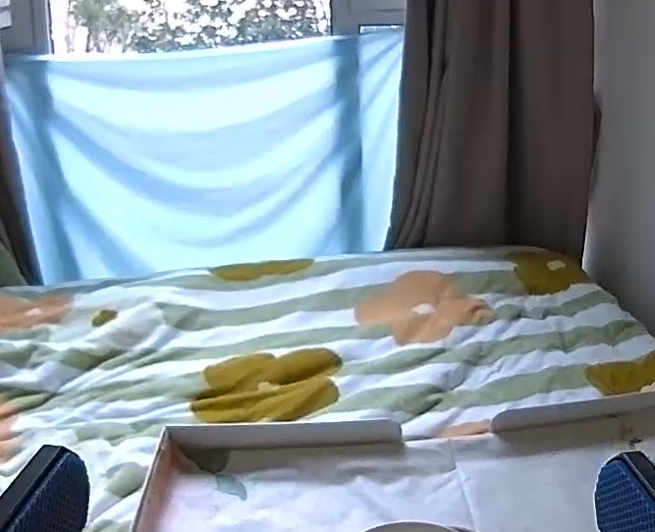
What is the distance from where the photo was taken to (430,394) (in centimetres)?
107.1

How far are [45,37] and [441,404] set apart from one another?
153.5cm

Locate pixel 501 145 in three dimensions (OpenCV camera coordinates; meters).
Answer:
(0.508, -0.358, 1.703)

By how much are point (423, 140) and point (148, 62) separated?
0.845 metres

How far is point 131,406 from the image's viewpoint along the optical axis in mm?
1063

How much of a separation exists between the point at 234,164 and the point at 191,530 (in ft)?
4.566

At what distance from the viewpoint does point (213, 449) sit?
26.13 inches

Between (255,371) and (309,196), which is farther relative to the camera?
(309,196)

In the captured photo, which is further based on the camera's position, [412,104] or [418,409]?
[412,104]

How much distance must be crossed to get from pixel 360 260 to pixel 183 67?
2.581 feet

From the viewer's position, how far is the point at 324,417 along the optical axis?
3.304 feet

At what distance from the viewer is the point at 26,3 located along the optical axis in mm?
1559

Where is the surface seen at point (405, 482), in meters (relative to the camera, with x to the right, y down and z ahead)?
(0.083, 0.234, 0.620)

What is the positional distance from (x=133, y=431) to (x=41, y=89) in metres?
1.187

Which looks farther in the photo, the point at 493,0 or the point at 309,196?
the point at 309,196

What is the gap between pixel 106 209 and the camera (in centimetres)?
182.0

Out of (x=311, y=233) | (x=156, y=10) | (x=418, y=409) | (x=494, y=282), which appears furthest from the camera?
(x=311, y=233)

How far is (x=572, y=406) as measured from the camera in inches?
25.98

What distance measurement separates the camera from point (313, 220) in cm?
190.2

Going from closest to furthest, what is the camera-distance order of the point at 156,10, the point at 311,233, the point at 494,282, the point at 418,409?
the point at 418,409 → the point at 494,282 → the point at 156,10 → the point at 311,233

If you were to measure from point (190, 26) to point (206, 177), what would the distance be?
1.550ft

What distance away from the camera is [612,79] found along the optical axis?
1520 millimetres

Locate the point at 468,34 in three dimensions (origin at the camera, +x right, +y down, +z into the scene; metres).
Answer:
(0.390, -0.649, 1.570)
